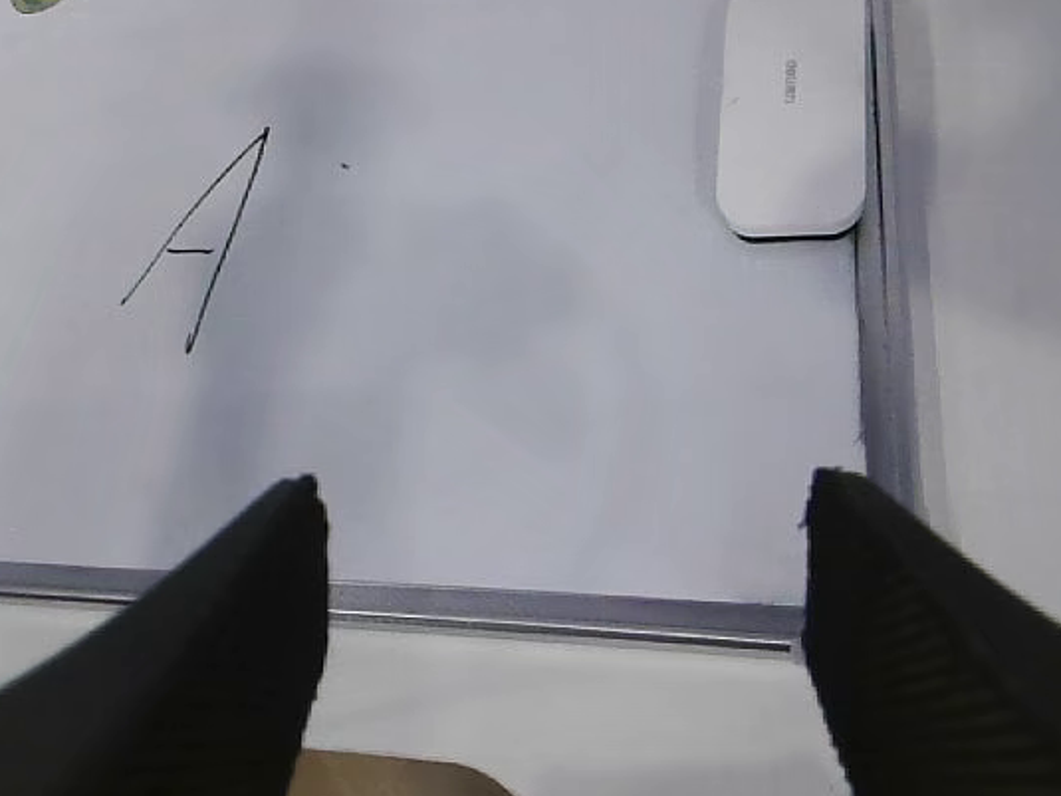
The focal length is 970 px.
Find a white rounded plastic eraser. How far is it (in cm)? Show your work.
Pixel: (792, 104)
Endpoints: (722, 107), (865, 107)
Size in the image = 865 - 722 = 143 px
True size ≈ 6.1 cm
Distance from the camera = focal length · true size / size in the image = 970 · 6.1 / 143 = 41.4 cm
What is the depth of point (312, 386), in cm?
47.5
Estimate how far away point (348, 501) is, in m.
0.45
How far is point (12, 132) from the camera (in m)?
0.61
